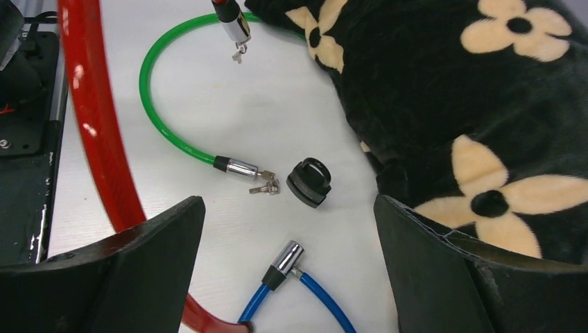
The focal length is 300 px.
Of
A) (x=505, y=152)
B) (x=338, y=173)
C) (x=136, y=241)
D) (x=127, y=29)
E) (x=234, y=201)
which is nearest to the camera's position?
(x=136, y=241)

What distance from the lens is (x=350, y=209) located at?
418 mm

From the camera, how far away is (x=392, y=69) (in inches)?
14.56

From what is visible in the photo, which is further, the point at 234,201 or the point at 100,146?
the point at 234,201

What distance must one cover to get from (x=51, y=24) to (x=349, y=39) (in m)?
0.442

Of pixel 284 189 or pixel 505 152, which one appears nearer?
pixel 505 152

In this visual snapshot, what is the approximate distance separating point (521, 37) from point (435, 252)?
13.27 inches

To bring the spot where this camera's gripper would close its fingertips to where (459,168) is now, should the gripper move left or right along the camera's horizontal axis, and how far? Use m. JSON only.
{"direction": "right", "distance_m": 0.174}

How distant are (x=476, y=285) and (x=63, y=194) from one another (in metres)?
0.434

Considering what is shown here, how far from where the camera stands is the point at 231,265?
36.2 cm

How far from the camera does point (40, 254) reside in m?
0.331

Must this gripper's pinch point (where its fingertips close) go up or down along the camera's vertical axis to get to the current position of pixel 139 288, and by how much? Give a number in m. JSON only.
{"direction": "down", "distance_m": 0.018}

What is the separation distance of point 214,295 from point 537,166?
36.0cm

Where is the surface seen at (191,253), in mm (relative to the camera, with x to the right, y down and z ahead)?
(-44, 37, 130)

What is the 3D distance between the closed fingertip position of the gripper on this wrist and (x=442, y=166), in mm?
238

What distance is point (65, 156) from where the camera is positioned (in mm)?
378

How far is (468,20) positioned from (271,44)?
0.299m

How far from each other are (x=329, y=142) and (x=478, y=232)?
22.9 cm

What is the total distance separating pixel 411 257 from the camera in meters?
0.104

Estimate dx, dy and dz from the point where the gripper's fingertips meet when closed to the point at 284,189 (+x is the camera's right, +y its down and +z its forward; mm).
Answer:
(-9, 14, 263)

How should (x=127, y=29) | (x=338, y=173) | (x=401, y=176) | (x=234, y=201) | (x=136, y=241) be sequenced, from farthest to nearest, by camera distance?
(x=127, y=29) > (x=338, y=173) > (x=234, y=201) > (x=401, y=176) > (x=136, y=241)

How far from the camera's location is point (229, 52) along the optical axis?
489 mm

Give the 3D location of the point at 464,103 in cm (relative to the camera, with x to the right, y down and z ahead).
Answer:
(18.0, -6.7, 31.1)

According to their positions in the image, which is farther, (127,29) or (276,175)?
(127,29)

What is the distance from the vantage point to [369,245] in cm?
40.2

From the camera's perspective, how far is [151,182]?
384 millimetres

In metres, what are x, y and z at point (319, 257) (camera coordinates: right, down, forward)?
(0.034, 0.116, 0.384)
